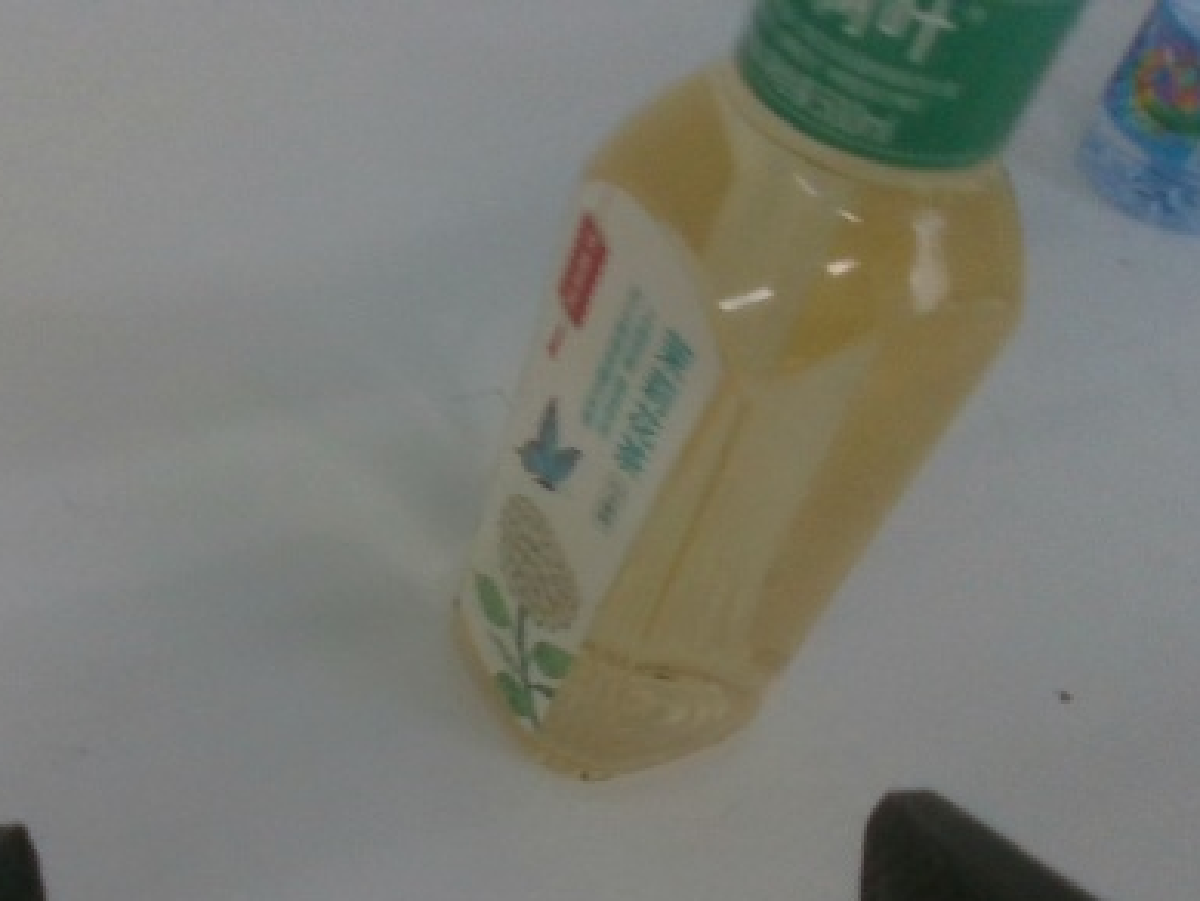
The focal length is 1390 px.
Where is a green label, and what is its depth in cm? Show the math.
Position in the image: (899, 78)
Edges: (748, 83), (1038, 83)
Size in pixels = 1038 − 748 = 290 px
Actual size ≈ 3.8 cm
Depth = focal length × actual size / size in pixels = 1390 × 3.8 / 290 = 18.2 cm
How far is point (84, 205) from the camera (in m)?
0.401
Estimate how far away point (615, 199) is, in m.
0.215
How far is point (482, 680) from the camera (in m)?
0.308
